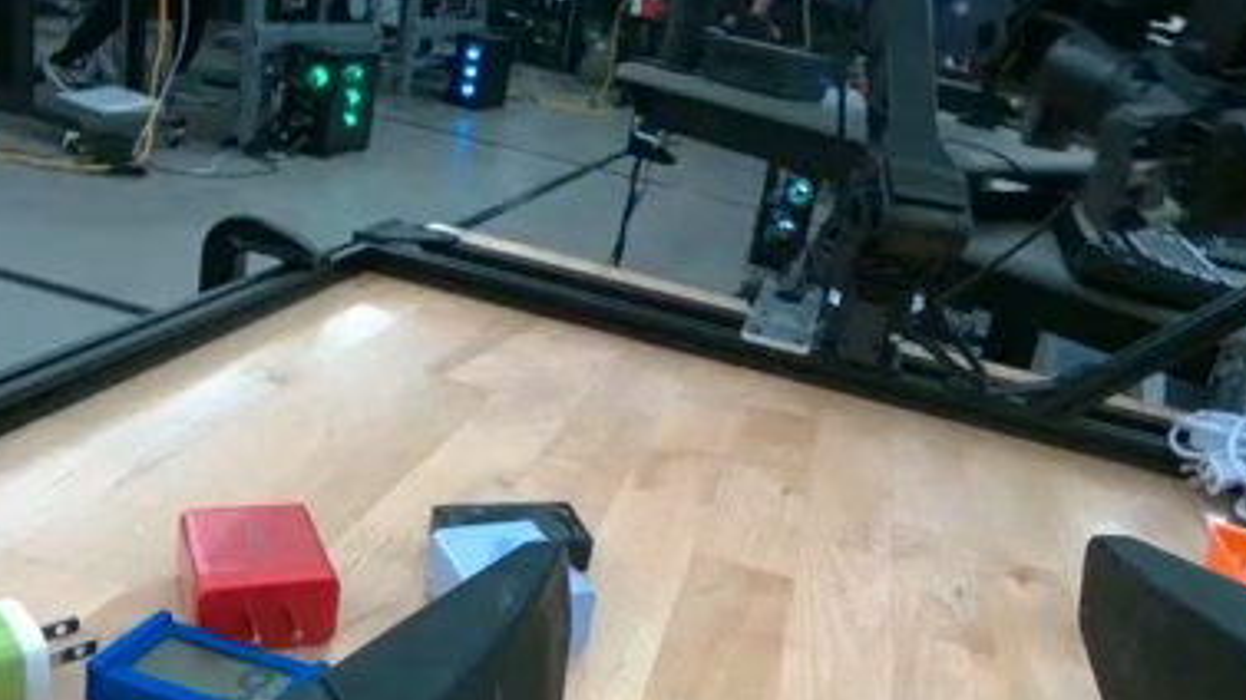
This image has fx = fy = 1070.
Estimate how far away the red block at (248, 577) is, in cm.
35.9
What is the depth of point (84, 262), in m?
2.931
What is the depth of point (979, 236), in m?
1.100
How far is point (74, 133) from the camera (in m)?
3.691
